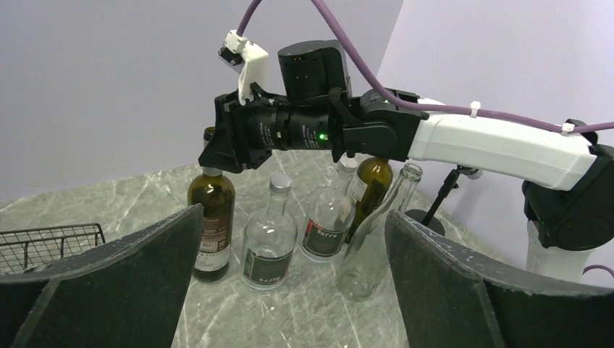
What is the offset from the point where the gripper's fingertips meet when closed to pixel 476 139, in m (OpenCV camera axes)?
(0.185, -0.056, 0.179)

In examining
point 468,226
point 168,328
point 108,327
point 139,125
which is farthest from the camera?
point 468,226

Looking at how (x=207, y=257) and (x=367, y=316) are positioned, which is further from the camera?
(x=367, y=316)

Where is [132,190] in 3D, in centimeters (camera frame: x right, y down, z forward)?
(-39.8, 3.3, 71.3)

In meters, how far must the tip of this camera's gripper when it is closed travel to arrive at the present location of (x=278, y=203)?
0.34

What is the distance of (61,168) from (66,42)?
10.46 inches

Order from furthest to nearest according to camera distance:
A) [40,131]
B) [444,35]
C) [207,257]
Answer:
[444,35], [40,131], [207,257]

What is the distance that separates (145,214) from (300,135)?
470 mm

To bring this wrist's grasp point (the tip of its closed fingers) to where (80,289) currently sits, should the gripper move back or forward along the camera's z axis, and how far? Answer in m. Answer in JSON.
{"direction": "back", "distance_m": 0.081}

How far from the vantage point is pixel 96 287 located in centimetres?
7.3

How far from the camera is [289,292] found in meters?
0.60

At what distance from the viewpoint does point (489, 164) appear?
33.8 centimetres

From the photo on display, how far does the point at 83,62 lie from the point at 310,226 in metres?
0.52

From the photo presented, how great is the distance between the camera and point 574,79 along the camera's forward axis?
2.102ft

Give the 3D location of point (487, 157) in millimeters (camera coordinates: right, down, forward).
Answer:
(196, -20, 335)

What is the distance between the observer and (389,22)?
0.93 m

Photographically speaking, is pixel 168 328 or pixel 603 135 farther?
pixel 603 135

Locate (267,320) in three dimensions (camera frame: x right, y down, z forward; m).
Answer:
(-0.068, 0.251, 0.544)

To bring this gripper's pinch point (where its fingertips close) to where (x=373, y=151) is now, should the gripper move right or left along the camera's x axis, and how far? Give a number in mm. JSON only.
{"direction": "right", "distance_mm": 82}

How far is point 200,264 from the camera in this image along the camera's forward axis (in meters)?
0.55

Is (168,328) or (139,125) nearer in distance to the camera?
(168,328)

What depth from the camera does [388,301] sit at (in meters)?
0.63

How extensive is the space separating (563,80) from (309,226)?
2.032ft

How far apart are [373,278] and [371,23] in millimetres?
704

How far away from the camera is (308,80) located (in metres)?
0.33

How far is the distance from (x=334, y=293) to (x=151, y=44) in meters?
0.61

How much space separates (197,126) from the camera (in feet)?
2.55
